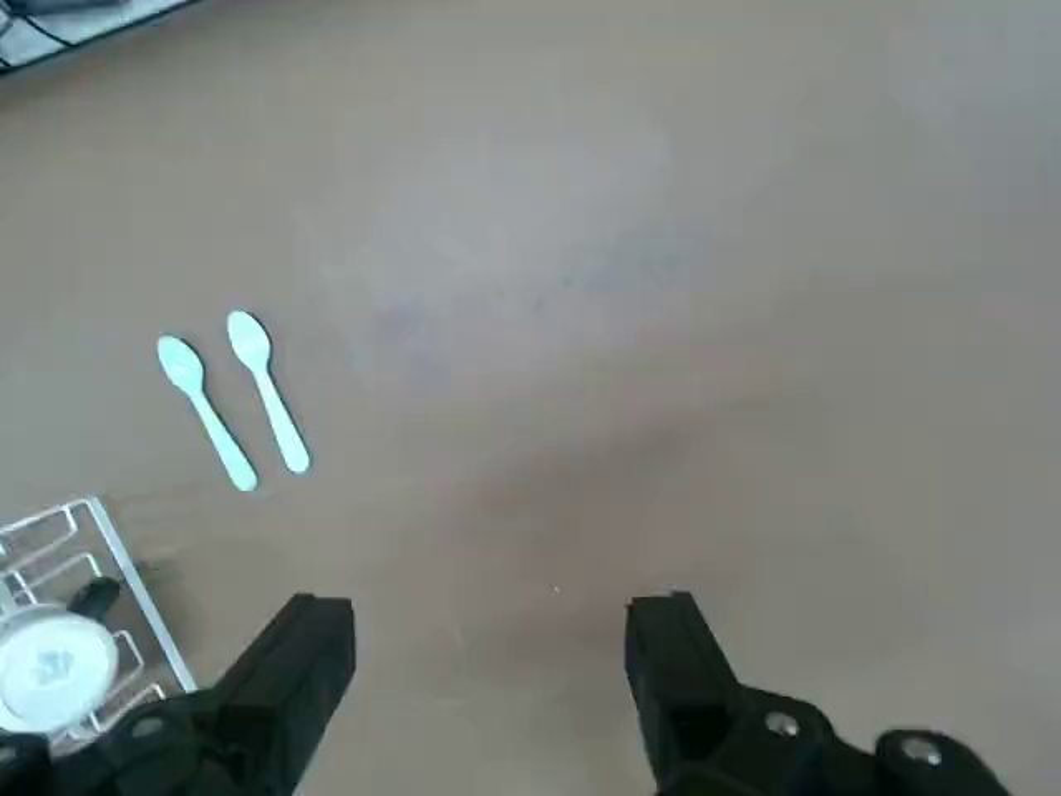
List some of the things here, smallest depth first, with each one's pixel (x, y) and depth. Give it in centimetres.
white round lid: [55, 669], 51.5 cm
light blue spoon: [178, 360], 58.5 cm
light blue spoon: [251, 342], 58.6 cm
white wire dish rack: [48, 556], 62.4 cm

